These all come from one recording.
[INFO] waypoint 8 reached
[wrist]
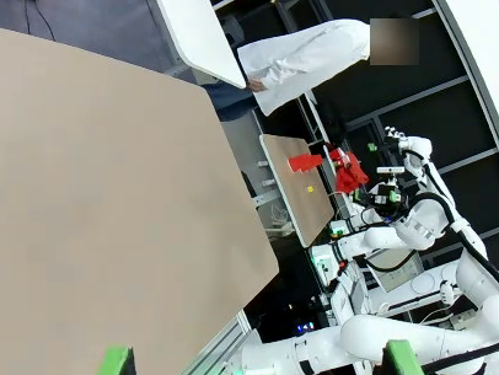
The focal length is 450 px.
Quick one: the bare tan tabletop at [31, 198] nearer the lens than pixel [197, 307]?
yes
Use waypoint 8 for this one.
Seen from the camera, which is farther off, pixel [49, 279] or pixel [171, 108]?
pixel [171, 108]
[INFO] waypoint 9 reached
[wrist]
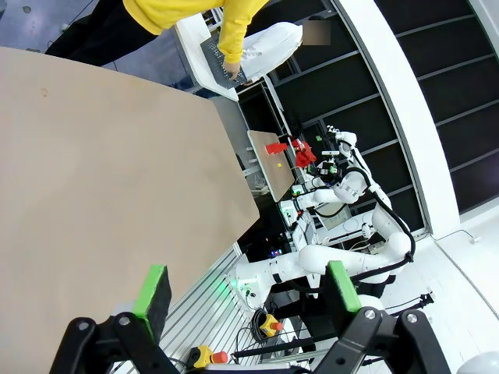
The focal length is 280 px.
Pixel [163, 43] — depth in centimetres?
269.8 cm
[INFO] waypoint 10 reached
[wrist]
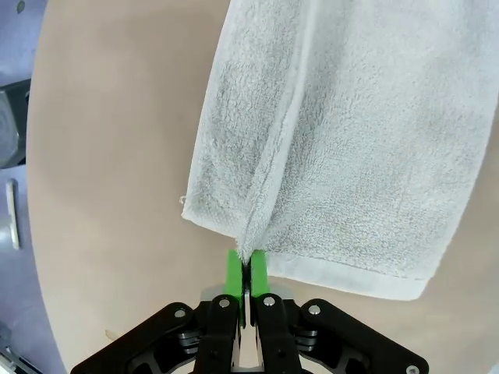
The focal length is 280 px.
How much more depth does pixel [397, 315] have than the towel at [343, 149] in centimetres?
4.1 cm
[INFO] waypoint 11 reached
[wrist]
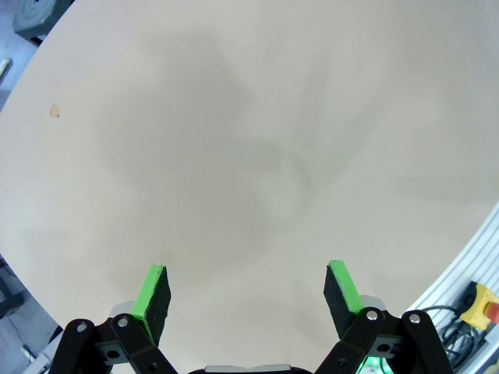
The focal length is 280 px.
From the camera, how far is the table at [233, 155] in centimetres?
28.4 cm
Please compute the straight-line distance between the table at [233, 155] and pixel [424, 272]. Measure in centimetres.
26.9 cm
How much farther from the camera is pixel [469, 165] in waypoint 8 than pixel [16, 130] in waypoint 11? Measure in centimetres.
336.6 cm
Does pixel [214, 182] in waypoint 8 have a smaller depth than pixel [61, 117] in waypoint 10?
no
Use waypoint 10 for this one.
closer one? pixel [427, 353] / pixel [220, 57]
pixel [220, 57]
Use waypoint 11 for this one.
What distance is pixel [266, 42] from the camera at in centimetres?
26.5 cm
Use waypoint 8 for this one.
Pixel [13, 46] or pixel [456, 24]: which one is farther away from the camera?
pixel [456, 24]
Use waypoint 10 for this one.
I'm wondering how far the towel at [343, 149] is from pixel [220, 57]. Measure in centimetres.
9.1 cm
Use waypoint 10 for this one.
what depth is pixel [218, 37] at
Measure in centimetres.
15.2 cm
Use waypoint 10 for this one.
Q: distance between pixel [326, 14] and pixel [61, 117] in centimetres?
19.9 cm
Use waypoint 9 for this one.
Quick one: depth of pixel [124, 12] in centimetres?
81.6 cm
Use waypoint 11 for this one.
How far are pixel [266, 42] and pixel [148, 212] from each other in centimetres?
22.2 cm
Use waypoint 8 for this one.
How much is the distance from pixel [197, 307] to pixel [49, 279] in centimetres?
33.8 cm
